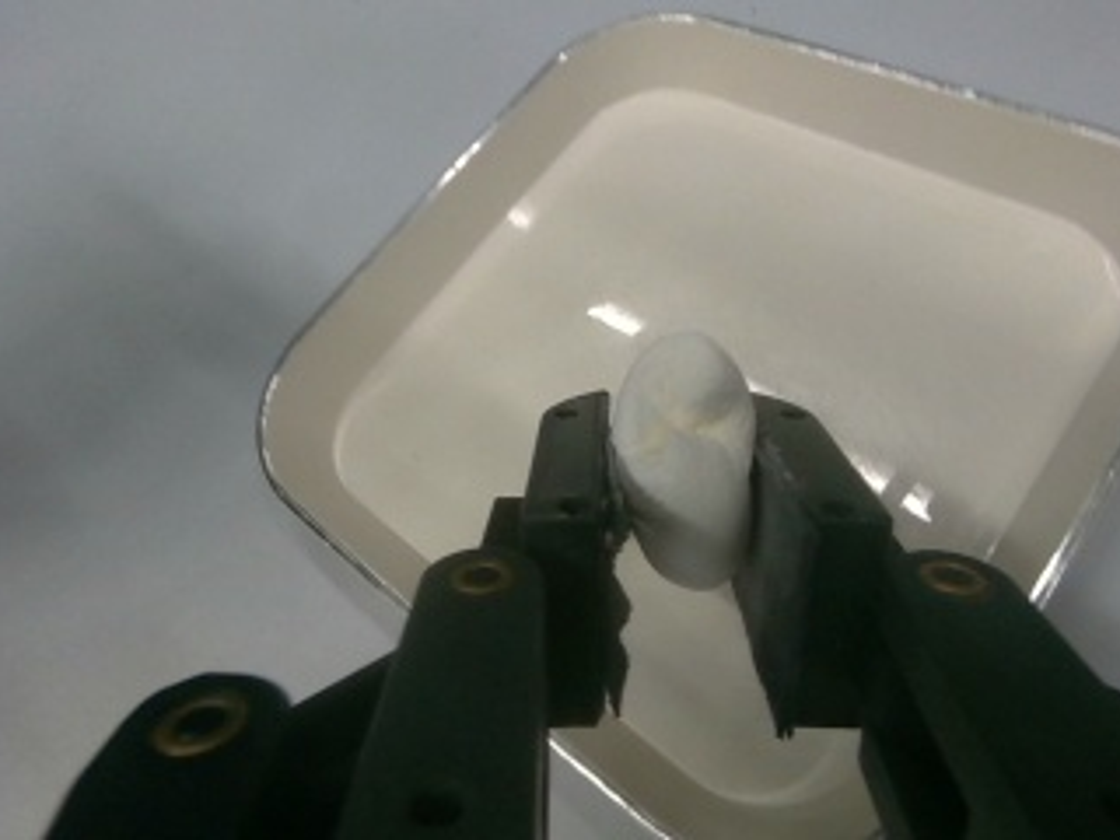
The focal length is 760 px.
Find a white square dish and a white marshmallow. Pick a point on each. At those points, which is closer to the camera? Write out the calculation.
White square dish: pixel (838, 229), depth: about 17.1 cm
White marshmallow: pixel (687, 460), depth: about 8.7 cm
Comparison: 8.7 < 17.1
Closer to the camera: white marshmallow
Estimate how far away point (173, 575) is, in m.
0.176
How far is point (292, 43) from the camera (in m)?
0.257
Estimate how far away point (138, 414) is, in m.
0.200
